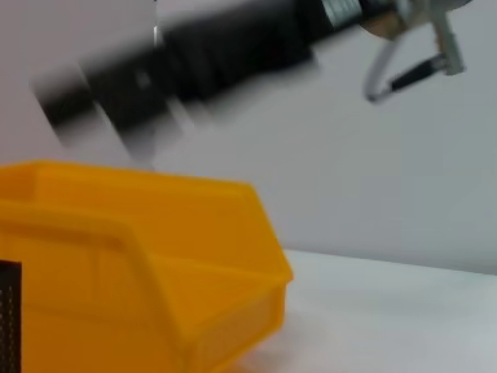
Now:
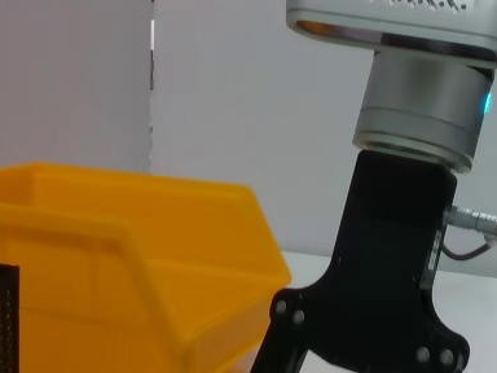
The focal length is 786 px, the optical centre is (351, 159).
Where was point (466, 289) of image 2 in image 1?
[468, 286]
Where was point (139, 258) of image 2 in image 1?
[140, 254]
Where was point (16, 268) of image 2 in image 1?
[18, 264]
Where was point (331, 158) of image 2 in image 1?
[334, 156]
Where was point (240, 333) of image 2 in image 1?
[241, 330]
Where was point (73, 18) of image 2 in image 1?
[75, 17]
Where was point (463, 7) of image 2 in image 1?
moved
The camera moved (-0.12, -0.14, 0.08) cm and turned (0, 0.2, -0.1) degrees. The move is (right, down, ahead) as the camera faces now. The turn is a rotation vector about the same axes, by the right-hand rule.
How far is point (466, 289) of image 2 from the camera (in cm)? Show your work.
Match in image 1: (468, 286)
Lens distortion: small
Without the rotation = (468, 286) rotated by (0, -0.2, 0.1) degrees = (465, 286)
Parallax in y = 286 - 289 = -3 px, too small to triangulate
Estimated depth: about 74.3 cm
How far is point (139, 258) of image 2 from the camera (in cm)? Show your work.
Match in image 1: (140, 254)
Lens distortion: small
Without the rotation = (140, 254) rotated by (0, -0.2, 0.1) degrees = (137, 254)
Parallax in y = 254 - 258 = -4 px, too small to triangulate
Estimated depth: about 41.4 cm
